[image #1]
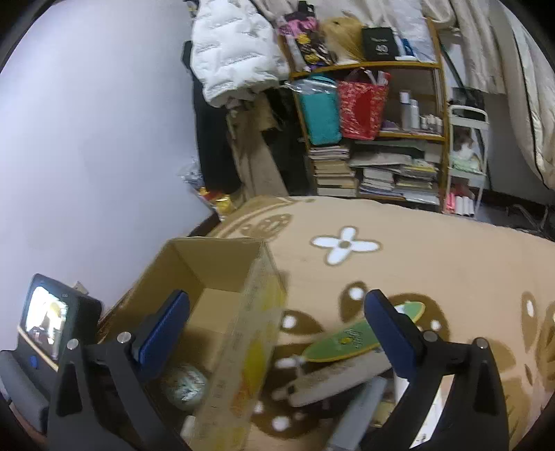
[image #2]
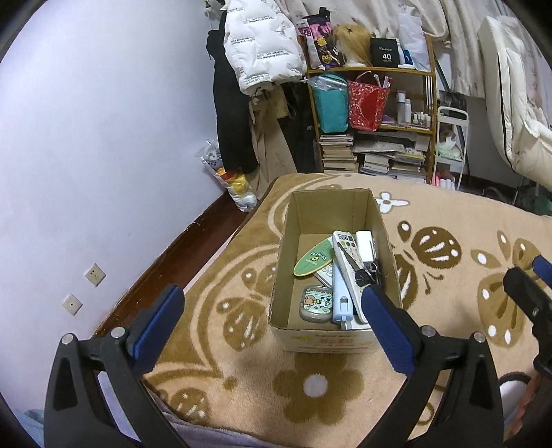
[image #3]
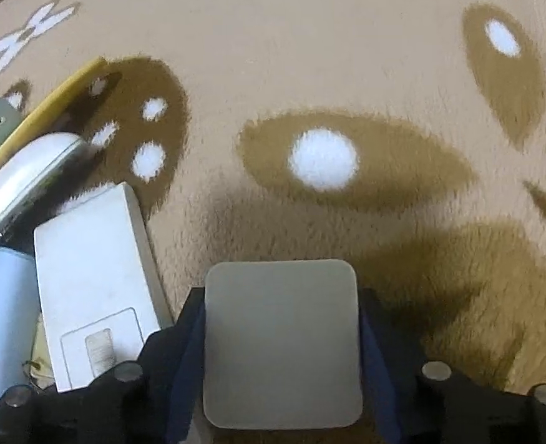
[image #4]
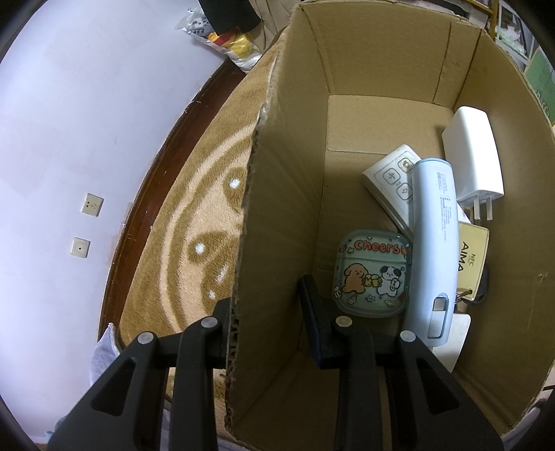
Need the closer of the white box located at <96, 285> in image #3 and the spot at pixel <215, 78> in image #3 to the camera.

The white box located at <96, 285> in image #3 is closest.

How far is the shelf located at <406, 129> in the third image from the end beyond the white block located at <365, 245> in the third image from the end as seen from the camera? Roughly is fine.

57 cm.

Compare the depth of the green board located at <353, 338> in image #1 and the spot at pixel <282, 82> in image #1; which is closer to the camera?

It looks like the green board located at <353, 338> in image #1 is nearer.

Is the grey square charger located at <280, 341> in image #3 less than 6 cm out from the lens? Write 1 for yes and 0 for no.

0

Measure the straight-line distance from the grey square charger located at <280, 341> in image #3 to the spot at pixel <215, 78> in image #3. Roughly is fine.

Approximately 13 cm.

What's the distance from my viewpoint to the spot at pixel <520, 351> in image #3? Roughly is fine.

Approximately 11 cm.

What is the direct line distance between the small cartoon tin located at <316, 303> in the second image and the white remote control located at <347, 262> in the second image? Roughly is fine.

Somewhere around 7 cm.

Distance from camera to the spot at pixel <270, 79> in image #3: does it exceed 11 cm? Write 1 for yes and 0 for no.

1

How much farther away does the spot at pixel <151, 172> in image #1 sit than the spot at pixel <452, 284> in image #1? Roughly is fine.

Roughly 74 cm.

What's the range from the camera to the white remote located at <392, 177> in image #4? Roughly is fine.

Around 13 cm.

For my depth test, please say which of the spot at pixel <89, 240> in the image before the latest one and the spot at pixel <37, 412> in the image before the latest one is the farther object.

The spot at pixel <89, 240> in the image before the latest one, by depth.

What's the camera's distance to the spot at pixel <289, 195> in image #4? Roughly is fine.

Roughly 9 cm.

